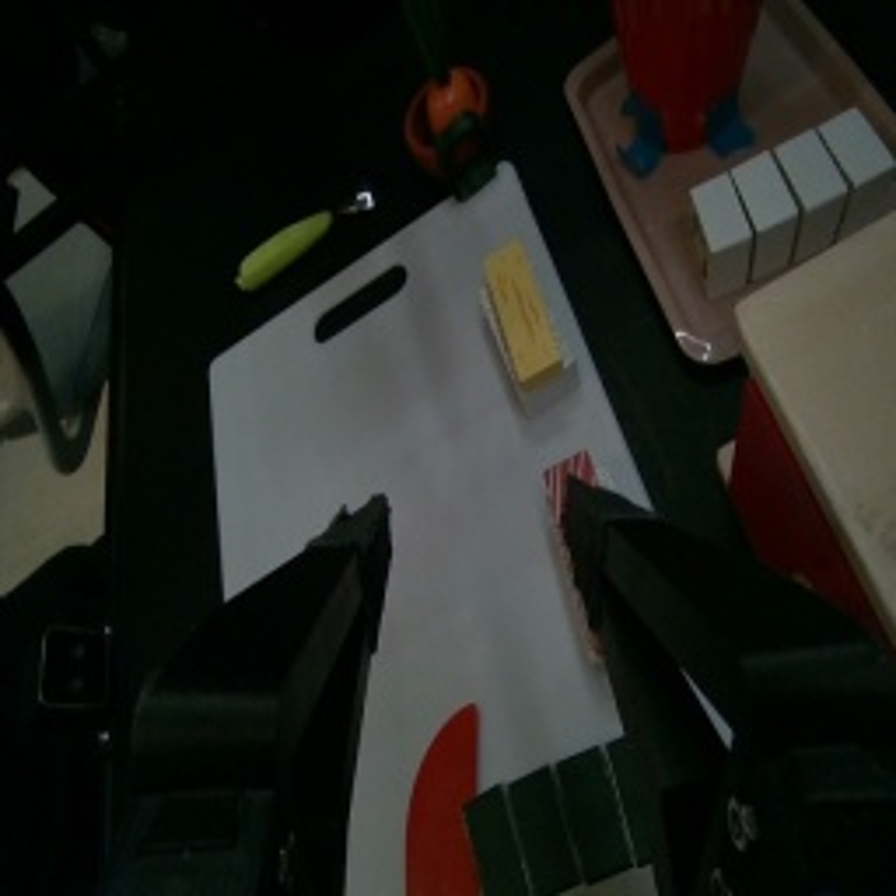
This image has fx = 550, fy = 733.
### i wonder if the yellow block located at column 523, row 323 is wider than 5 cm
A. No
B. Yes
A.

